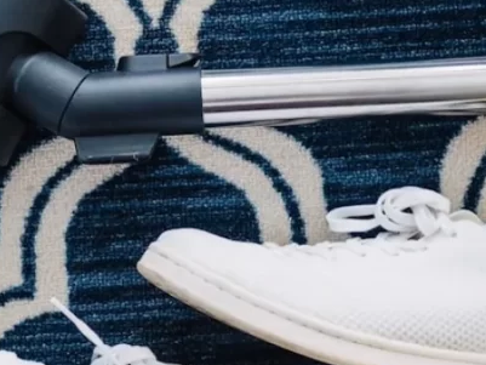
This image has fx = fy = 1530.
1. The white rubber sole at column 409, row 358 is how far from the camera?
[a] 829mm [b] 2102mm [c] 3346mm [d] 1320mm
a
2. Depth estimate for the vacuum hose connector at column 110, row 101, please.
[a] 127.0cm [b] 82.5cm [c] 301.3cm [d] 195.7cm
b
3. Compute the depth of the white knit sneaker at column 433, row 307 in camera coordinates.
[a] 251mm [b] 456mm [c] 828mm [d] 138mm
c
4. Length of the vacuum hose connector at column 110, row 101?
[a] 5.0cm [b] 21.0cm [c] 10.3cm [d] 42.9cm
c
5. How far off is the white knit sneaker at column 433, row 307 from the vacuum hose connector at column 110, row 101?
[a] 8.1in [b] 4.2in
a
